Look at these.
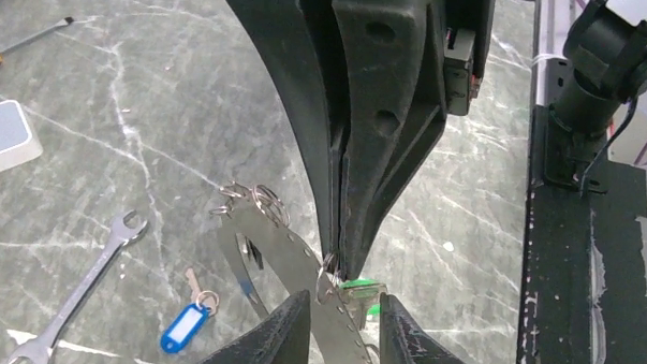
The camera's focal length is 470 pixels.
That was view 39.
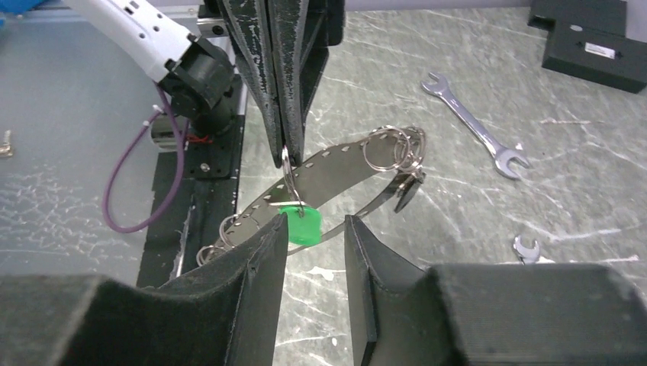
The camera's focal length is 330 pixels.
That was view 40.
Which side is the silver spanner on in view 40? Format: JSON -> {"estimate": "right"}
